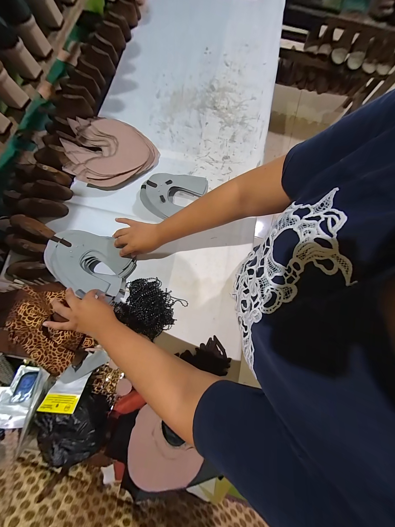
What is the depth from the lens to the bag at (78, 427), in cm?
36.3
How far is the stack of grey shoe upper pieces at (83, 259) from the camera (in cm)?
45.3
